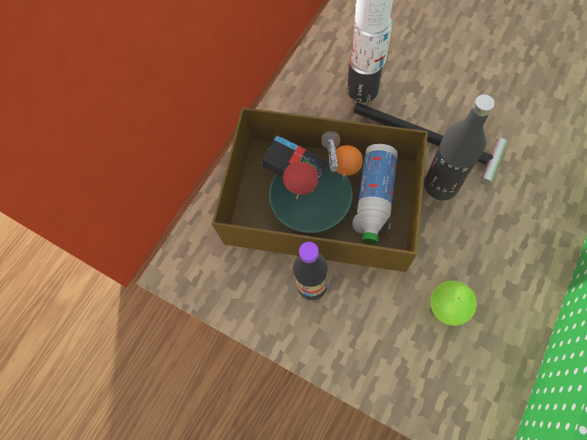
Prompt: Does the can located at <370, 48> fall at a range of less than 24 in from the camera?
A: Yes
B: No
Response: B

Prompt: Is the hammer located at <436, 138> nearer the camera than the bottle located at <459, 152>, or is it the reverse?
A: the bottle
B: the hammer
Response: A

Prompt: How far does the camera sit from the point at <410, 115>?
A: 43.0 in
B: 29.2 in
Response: A

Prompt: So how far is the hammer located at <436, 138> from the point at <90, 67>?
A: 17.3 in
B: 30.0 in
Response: B

